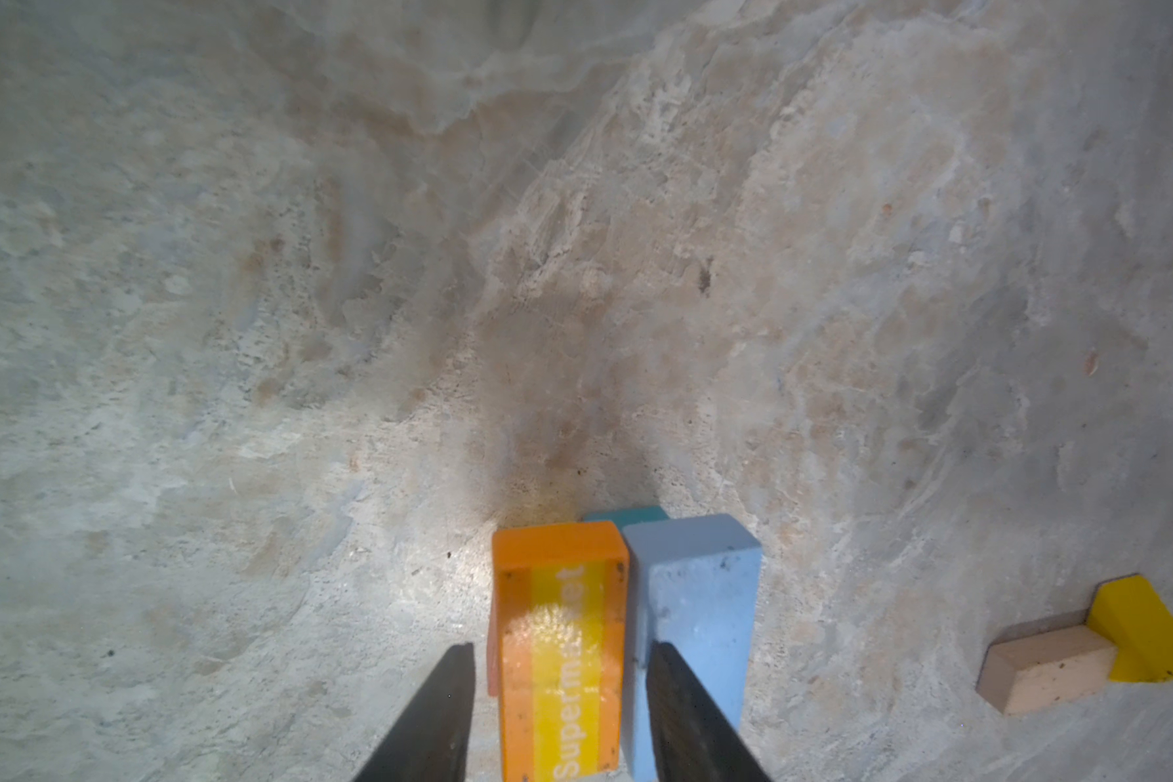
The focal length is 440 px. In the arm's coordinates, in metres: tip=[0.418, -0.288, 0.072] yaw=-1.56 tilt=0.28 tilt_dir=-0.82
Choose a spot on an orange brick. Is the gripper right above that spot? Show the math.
Orange brick: at (557, 643)
Where the gripper would land: (556, 665)
Offset right in the image ≈ 0.000 m
Offset up in the image ≈ 0.006 m
Image right, in the arm's axes = (cos(yaw), sin(yaw)) = (cos(-1.56), sin(-1.56)) = (0.011, -1.000)
Image up, in the arm's axes = (-sin(yaw), cos(yaw)) = (1.000, 0.011)
Move = offset right × image right + offset up × image up = 0.000 × (0.011, -1.000) + 0.006 × (1.000, 0.011) = (0.006, 0.000) m
Target = tip + move = (0.418, -0.288) + (0.006, 0.000) = (0.424, -0.288) m
Distance to move = √(0.006² + 0.000²) = 0.006 m
Lined up (within 0.02 m)? 0.006 < 0.02, so yes
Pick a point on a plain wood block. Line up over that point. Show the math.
Plain wood block: at (1045, 666)
Where the gripper would land: (556, 665)
Offset right in the image ≈ 0.247 m
Offset up in the image ≈ -0.090 m
Image right, in the arm's axes = (cos(yaw), sin(yaw)) = (cos(-1.56), sin(-1.56)) = (0.011, -1.000)
Image up, in the arm's axes = (-sin(yaw), cos(yaw)) = (1.000, 0.011)
Move = offset right × image right + offset up × image up = 0.247 × (0.011, -1.000) + (-0.090) × (1.000, 0.011) = (-0.087, -0.248) m
Target = tip + move = (0.418, -0.288) + (-0.087, -0.248) = (0.331, -0.536) m
Distance to move = √((-0.087)² + (-0.248)²) = 0.263 m
Lined up already (within 0.02 m)? 0.263 ≥ 0.02, so no
